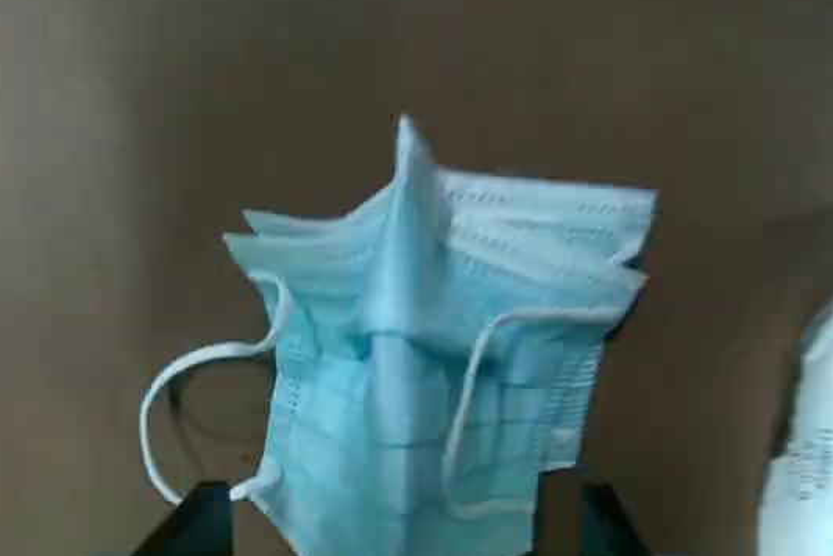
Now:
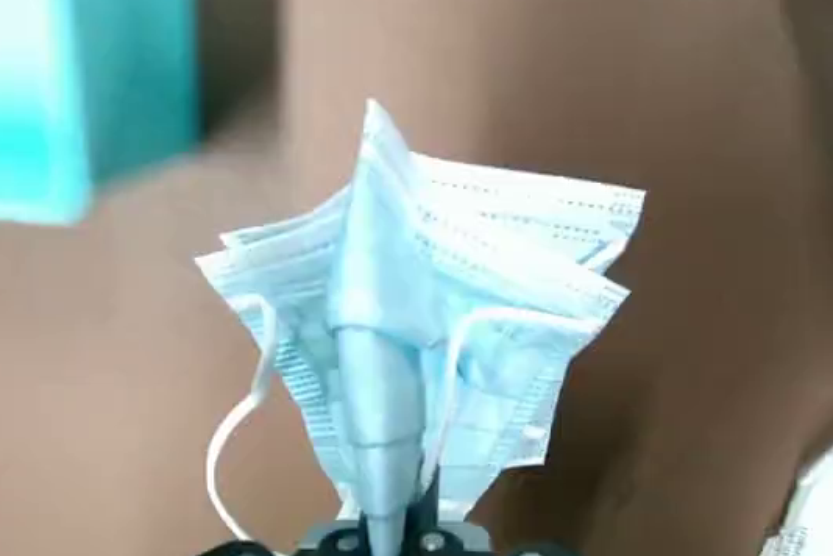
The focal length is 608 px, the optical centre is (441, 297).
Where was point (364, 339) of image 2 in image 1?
moved
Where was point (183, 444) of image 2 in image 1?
out of view
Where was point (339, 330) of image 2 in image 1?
moved
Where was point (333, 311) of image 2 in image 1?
moved
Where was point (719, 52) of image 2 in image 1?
out of view
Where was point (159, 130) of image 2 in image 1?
out of view
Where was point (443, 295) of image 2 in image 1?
moved
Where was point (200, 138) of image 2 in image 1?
out of view
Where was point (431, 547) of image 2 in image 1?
on the gripper
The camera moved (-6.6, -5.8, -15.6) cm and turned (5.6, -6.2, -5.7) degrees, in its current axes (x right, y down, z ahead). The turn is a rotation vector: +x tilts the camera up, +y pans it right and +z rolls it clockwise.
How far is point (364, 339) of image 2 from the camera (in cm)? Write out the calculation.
Match in image 1: it moved, so can't triangulate
Depth ≈ 17.2 cm
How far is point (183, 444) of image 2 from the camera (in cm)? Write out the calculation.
Match in image 1: out of view, so can't triangulate
Depth ≈ 34.1 cm
